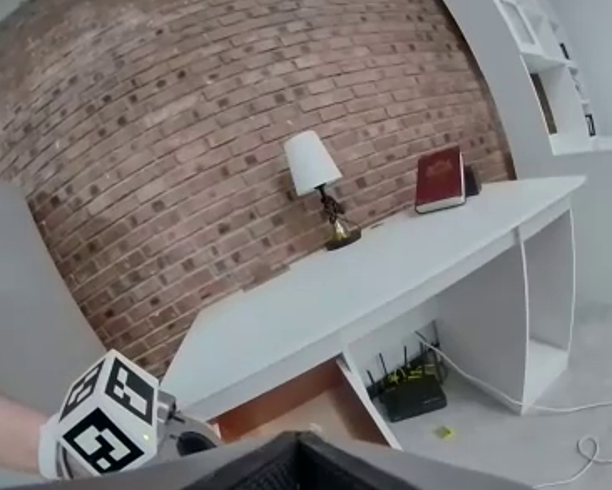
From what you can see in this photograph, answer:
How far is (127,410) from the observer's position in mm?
137

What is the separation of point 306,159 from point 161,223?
0.534 meters

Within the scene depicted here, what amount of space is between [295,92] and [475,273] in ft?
2.917

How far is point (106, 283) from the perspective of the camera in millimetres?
771

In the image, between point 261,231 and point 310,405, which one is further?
point 261,231

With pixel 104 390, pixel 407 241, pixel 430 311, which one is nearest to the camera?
pixel 104 390

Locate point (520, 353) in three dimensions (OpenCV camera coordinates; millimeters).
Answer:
(656, 288, 577)

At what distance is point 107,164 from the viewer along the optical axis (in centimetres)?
77.3

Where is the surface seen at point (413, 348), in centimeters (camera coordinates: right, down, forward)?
(48.5, 44.0, 99.9)

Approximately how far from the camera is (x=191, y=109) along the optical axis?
845 mm

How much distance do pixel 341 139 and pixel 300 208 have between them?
12.62 inches

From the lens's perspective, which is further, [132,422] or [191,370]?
[191,370]

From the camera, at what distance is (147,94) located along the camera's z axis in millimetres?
803

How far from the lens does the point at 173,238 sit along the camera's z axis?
83.8cm

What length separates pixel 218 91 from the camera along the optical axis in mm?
866

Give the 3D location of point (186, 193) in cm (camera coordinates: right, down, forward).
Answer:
(-41.1, -19.3, 84.9)

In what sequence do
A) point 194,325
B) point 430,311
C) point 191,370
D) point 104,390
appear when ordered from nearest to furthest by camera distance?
point 104,390
point 191,370
point 194,325
point 430,311

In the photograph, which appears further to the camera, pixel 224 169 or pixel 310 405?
pixel 224 169

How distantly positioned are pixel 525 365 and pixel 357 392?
24.25 inches

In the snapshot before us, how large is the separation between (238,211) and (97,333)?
0.717 m

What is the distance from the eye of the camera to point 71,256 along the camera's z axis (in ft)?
2.407

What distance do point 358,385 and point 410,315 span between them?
0.613m

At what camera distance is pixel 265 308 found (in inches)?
22.67
